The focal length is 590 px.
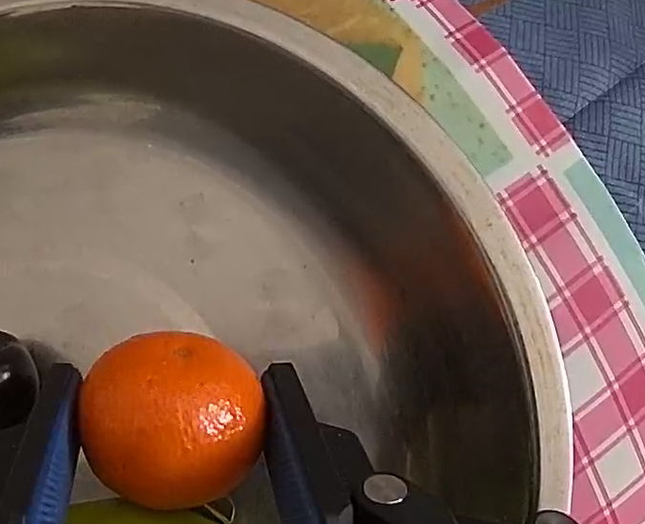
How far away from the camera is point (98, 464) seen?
10.0 centimetres

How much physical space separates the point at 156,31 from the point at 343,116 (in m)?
0.048

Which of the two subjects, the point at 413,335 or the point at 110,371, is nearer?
the point at 110,371

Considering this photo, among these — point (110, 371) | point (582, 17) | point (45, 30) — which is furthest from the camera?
point (582, 17)

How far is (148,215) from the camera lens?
13.9 cm

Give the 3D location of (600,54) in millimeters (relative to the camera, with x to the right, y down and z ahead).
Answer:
(85, -57, 151)

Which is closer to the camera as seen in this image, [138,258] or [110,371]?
[110,371]

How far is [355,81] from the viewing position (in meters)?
0.112

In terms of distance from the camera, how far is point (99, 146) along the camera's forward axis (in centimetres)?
14.2

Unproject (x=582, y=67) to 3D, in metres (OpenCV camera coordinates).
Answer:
(0.078, -0.052, 0.150)

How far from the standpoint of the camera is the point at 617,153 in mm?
144

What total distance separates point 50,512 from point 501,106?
0.450 feet

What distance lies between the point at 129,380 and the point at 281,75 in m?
0.069

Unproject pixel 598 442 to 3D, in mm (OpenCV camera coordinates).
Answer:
(70, 43, 127)

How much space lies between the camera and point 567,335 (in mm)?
133

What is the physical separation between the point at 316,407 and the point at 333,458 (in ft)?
0.122

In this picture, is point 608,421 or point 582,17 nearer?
point 608,421

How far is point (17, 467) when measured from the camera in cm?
7.7

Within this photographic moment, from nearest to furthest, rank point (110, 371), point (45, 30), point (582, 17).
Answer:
1. point (110, 371)
2. point (45, 30)
3. point (582, 17)

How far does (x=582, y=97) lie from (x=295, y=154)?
85 millimetres

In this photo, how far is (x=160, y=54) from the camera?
0.127 m

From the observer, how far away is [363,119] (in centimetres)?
11.3

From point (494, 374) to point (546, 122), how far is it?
0.074 metres
